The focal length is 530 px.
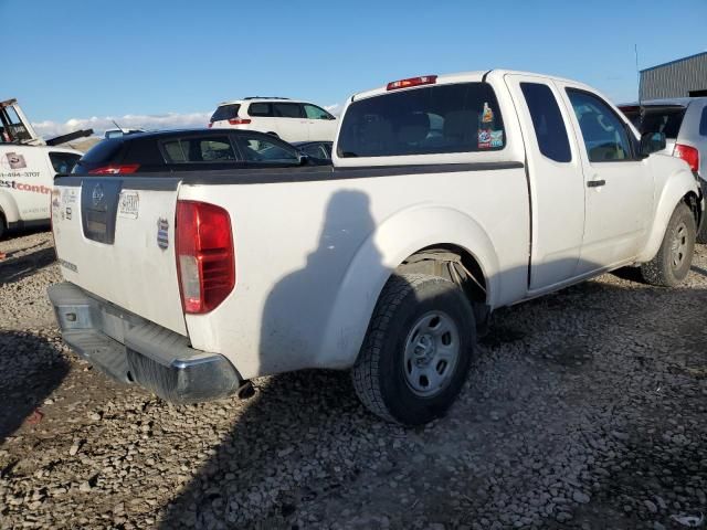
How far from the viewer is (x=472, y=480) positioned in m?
2.47

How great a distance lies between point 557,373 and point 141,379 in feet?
8.38

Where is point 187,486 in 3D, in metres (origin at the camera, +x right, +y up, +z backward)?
(-0.79, -1.05, -2.51)

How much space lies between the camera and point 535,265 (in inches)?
136

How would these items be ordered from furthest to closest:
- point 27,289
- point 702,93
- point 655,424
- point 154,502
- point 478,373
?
point 702,93 > point 27,289 > point 478,373 > point 655,424 > point 154,502

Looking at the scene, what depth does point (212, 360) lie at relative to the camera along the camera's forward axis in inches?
85.4

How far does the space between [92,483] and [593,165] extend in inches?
147

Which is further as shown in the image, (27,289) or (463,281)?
(27,289)

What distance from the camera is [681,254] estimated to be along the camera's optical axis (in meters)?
5.18

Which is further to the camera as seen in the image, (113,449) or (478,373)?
(478,373)

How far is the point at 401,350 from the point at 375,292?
0.38 metres

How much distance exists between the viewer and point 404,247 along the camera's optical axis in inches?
103

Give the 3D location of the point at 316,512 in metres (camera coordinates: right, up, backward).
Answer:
(-0.16, -1.08, -2.31)

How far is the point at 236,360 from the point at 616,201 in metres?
3.21

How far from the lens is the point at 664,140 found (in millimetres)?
4434

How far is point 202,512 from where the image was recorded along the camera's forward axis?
2332 millimetres

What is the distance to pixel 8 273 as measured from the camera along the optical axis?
23.6 ft

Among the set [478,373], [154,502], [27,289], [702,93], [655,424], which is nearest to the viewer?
[154,502]

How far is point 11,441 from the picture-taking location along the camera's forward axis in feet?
9.84

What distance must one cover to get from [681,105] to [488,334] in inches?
176

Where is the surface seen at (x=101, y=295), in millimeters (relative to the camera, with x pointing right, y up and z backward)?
(-1355, -163, -2836)

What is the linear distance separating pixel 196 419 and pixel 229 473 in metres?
0.64
